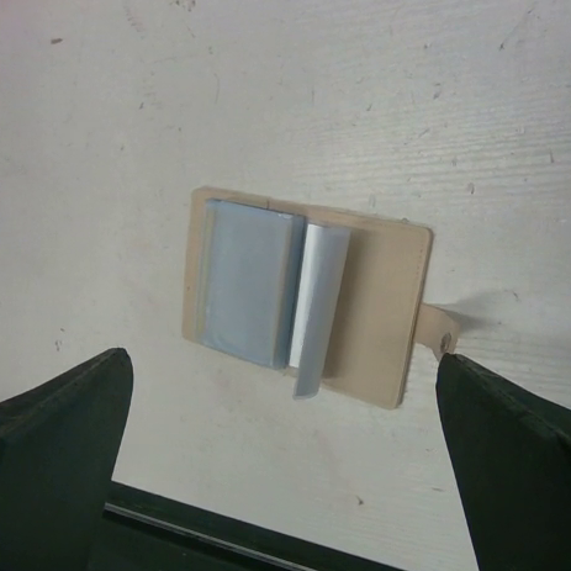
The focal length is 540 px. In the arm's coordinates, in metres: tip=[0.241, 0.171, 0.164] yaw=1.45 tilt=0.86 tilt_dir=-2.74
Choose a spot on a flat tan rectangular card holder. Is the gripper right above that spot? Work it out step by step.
Flat tan rectangular card holder: at (384, 310)
Spot straight below the gripper: (435, 289)
Gap right in the picture: about -0.029 m
Gap up in the picture: about -0.014 m
Picture right, in the arm's axes = (cos(yaw), sin(yaw)) = (cos(1.45), sin(1.45)) = (0.121, 0.993)
Picture up, in the arm's axes = (-sin(yaw), cos(yaw)) = (-0.993, 0.121)
Move = gap right * picture right + gap up * picture up = -0.029 * (0.121, 0.993) + (-0.014) * (-0.993, 0.121) = (0.010, -0.030) m
Goal = tip + move = (0.241, 0.171) + (0.010, -0.030) = (0.251, 0.141) m
Length of the move = sqrt(0.010^2 + (-0.030)^2) = 0.032 m
Lined up (within 0.02 m)? 0.032 >= 0.02, so no
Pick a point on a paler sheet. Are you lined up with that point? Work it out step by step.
Paler sheet: at (318, 310)
Spot straight below the gripper: (435, 289)
Gap right in the picture: about -0.065 m
Gap up in the picture: about -0.016 m
Picture right, in the arm's axes = (cos(yaw), sin(yaw)) = (cos(1.45), sin(1.45)) = (0.121, 0.993)
Picture up, in the arm's axes = (-sin(yaw), cos(yaw)) = (-0.993, 0.121)
Move = gap right * picture right + gap up * picture up = -0.065 * (0.121, 0.993) + (-0.016) * (-0.993, 0.121) = (0.008, -0.066) m
Goal = tip + move = (0.241, 0.171) + (0.008, -0.066) = (0.249, 0.105) m
Length of the move = sqrt(0.008^2 + (-0.066)^2) = 0.066 m
Lined up (within 0.02 m)? 0.066 >= 0.02, so no
